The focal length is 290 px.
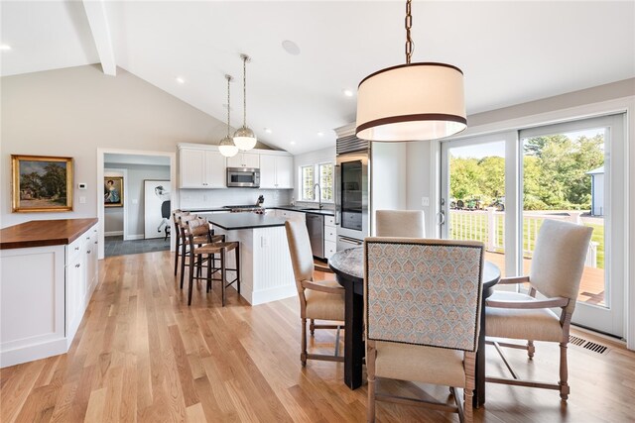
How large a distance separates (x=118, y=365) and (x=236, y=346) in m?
0.84

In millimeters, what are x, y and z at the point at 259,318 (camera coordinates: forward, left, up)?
(2955, 588, -1085)

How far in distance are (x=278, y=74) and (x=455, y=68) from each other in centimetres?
321

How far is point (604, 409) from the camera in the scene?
1.69 m

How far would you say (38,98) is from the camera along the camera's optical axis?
5.05 metres

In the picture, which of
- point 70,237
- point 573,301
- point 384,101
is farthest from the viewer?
point 70,237

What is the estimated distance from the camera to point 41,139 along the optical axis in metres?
5.11

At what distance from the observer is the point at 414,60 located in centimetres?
292

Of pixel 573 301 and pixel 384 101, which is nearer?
pixel 384 101

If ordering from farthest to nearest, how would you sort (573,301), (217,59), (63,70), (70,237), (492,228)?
(63,70)
(217,59)
(492,228)
(70,237)
(573,301)

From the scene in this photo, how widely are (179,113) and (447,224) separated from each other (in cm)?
576

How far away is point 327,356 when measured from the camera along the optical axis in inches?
83.6

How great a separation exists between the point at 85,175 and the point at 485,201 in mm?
6632

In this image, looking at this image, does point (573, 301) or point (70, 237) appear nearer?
point (573, 301)

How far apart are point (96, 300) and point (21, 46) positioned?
384 cm

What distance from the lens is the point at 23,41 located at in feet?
13.3

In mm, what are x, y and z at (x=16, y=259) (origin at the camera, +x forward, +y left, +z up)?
(2127, 2195, -347)

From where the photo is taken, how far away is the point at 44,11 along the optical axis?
11.6 ft

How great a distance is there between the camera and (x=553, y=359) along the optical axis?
2.20m

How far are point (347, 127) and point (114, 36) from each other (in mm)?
3791

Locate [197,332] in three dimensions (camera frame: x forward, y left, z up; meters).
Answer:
(2.65, 1.09, -1.10)

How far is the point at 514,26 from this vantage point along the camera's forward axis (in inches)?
86.3

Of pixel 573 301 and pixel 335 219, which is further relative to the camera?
pixel 335 219
